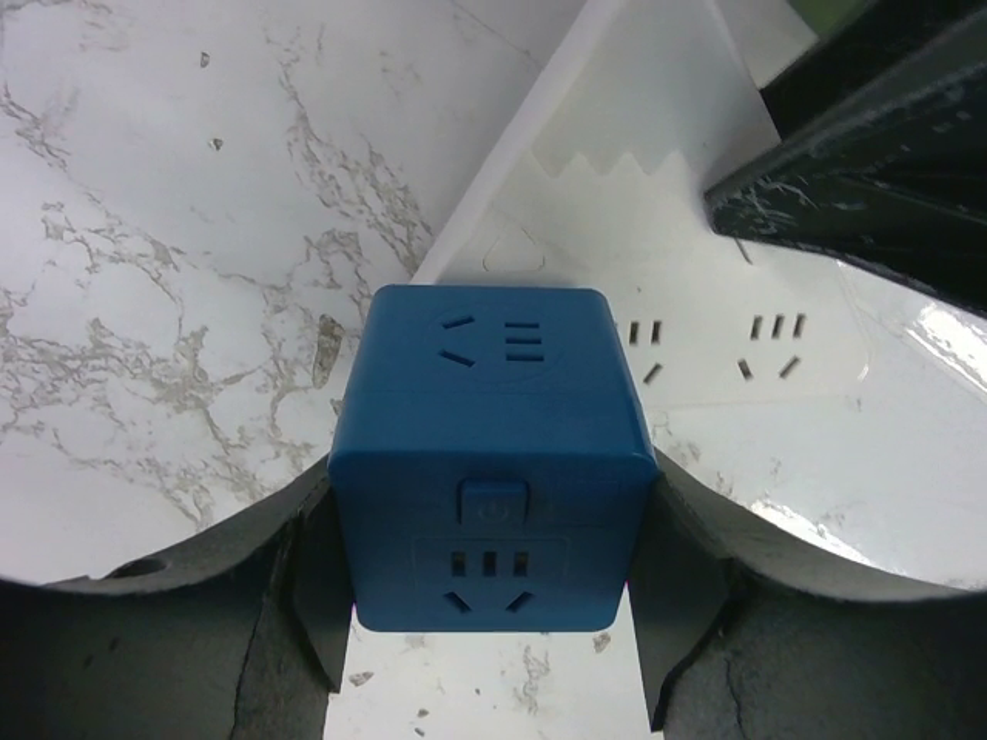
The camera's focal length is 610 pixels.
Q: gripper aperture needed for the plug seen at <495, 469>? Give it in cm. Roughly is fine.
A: 6 cm.
